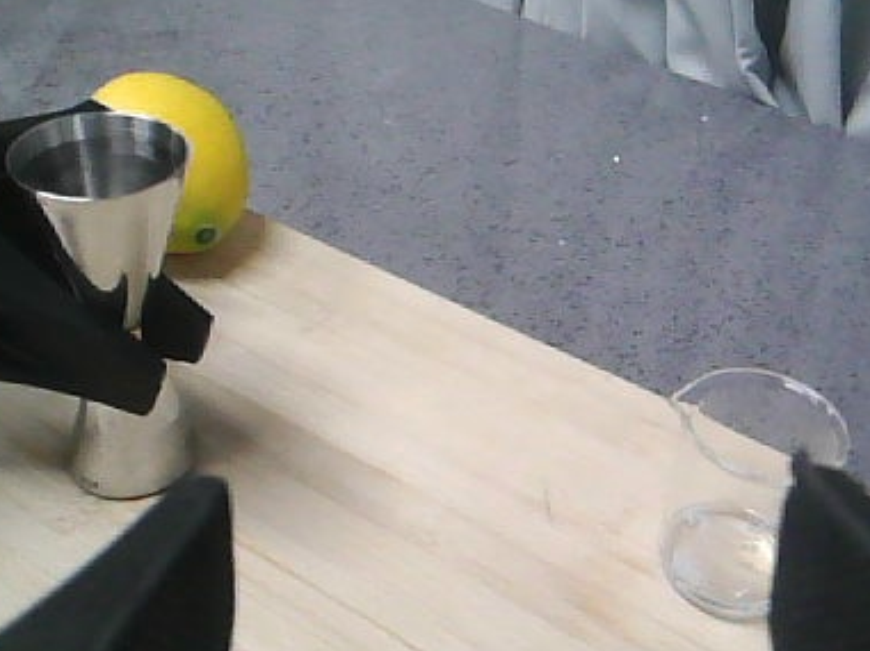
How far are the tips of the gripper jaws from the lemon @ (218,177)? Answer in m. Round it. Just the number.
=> 0.36
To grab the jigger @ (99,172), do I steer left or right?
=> left
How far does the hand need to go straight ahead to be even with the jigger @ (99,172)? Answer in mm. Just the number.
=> 208
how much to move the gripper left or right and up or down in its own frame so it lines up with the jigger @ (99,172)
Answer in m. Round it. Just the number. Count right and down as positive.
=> -0.12, 0.02
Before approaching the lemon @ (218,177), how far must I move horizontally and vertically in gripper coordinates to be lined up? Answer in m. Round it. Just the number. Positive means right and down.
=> -0.12, 0.06
